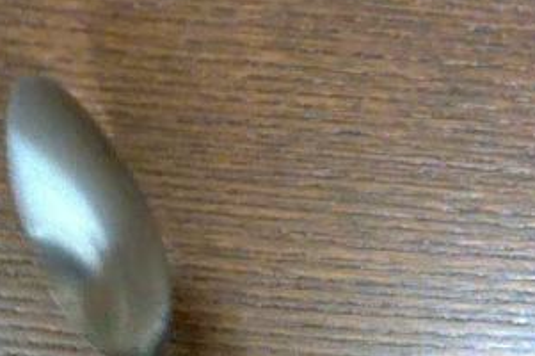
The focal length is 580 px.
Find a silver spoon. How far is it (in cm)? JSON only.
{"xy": [80, 205], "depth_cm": 7.9}
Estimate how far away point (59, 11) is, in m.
0.086
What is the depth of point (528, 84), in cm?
8.7
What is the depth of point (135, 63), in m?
0.087
